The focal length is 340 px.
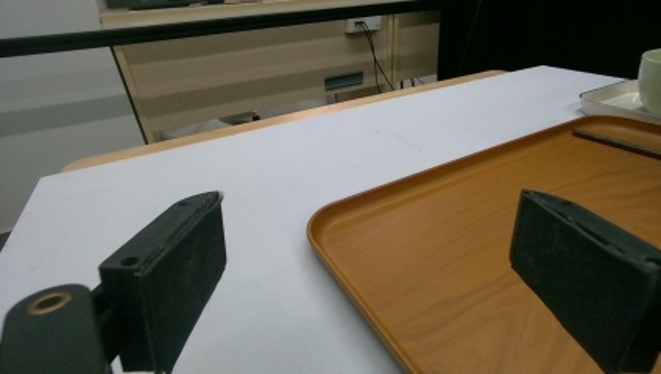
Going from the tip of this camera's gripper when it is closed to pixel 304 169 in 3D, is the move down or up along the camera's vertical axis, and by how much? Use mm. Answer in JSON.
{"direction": "up", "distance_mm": 25}

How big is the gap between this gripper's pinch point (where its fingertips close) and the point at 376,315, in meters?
0.090

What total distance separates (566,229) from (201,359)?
0.539ft

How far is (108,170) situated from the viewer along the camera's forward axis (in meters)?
0.355

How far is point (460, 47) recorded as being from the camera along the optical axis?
4.403ft

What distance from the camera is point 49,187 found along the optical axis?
13.11 inches

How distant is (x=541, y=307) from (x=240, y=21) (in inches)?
41.87

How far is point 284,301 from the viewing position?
0.634 feet

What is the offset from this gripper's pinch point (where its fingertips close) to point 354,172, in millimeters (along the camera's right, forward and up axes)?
(13, 209, 21)

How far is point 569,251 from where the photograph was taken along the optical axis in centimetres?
8.0

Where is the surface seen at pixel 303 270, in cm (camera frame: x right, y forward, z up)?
(-1.8, 21.4, -5.3)

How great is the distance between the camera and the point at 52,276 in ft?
0.730

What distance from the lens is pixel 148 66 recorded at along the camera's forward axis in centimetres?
119.8

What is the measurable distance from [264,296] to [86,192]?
23.7 cm

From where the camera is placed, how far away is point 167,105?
4.219ft

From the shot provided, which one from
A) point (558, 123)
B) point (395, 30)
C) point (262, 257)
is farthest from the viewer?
point (395, 30)

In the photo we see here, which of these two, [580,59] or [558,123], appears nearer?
[558,123]

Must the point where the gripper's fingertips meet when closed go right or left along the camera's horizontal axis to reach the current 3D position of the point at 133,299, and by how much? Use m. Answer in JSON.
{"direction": "left", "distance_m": 0.044}

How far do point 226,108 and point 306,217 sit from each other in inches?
49.29

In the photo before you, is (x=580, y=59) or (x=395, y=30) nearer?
(x=580, y=59)

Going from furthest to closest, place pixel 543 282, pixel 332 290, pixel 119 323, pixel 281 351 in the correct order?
pixel 332 290, pixel 281 351, pixel 543 282, pixel 119 323

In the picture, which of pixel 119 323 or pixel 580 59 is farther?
pixel 580 59

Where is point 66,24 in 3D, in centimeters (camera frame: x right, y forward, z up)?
(-80.9, 102.5, 49.7)

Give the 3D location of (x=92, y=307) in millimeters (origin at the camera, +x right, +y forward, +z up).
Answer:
(-38, 54, -20)

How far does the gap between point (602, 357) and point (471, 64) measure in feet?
4.853

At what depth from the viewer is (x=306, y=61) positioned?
1448 millimetres

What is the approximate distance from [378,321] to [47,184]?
0.360 meters
